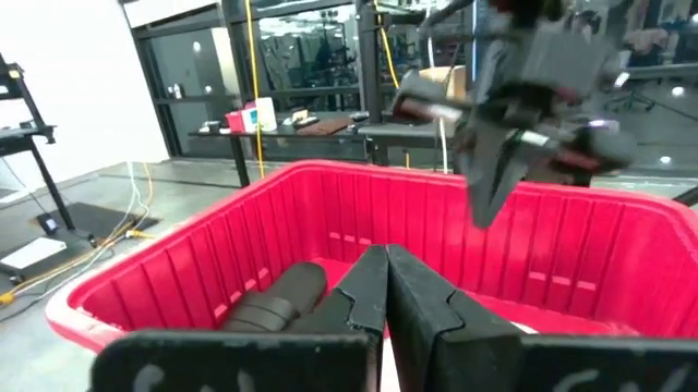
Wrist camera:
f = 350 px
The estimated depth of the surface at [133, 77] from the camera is 16.6 feet.
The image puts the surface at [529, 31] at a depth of 0.8 feet.
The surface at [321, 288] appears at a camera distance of 2.0 feet.
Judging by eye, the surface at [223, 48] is 15.2 feet from the camera.
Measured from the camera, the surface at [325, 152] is 13.4 feet away.
